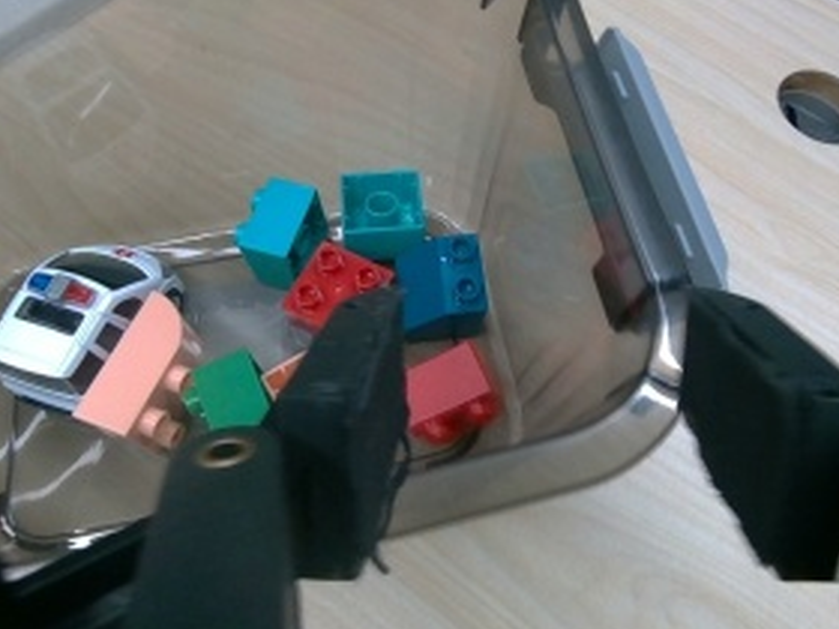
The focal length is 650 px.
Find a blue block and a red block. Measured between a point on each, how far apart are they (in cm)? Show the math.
Blue block: pixel (283, 232), depth ~ 24.0 cm
Red block: pixel (340, 274), depth ~ 24.7 cm
Difference in the image plane ~ 2.5 cm
Depth difference = 24.7 - 24.0 = 0.7 cm
Straight-line distance = sqrt(difference in the image plane**2 + depth difference**2) = sqrt(2.5**2 + 0.7**2) = 2.6 cm
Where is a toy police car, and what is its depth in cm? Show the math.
Pixel: (85, 289)
Opposite edges: (32, 272), (109, 348)
Apparent size = sqrt((109 - 32)**2 + (348 - 272)**2) = 108 px
Actual size ~ 3.5 cm
Distance from the camera = focal length * actual size / apparent size = 650 * 3.5 / 108 = 21.1 cm
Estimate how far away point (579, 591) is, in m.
0.232
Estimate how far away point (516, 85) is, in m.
0.200
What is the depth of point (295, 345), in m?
0.256
